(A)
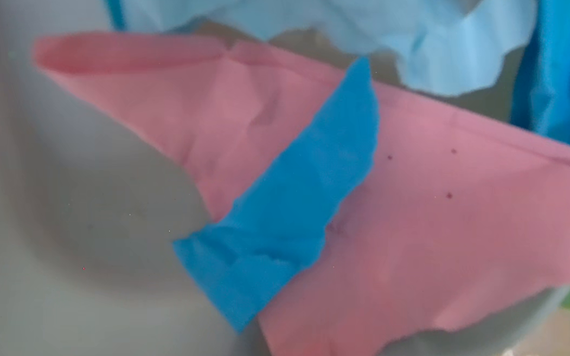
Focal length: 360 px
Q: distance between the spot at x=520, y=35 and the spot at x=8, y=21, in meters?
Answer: 0.084 m
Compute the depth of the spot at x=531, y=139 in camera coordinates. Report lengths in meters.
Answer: 0.059 m
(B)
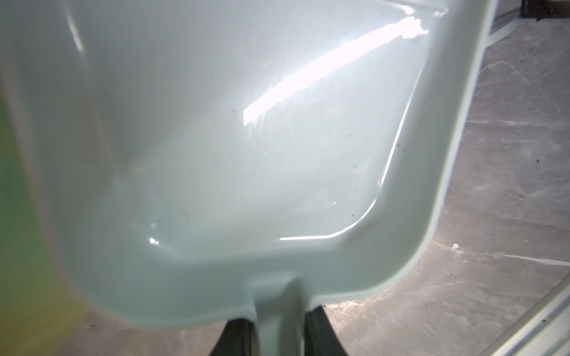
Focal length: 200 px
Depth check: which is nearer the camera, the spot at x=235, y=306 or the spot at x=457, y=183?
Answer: The spot at x=235, y=306
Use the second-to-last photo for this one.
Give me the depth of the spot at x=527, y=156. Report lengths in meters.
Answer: 0.060 m
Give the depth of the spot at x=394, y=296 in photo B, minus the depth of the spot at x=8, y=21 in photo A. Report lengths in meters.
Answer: 0.248 m
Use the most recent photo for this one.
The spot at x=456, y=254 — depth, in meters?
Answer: 0.310 m
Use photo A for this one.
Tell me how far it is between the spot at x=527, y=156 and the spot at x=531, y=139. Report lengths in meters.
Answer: 0.003 m
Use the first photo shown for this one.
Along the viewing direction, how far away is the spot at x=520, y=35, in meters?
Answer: 0.056 m
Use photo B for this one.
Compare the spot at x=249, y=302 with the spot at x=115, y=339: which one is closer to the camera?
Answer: The spot at x=249, y=302
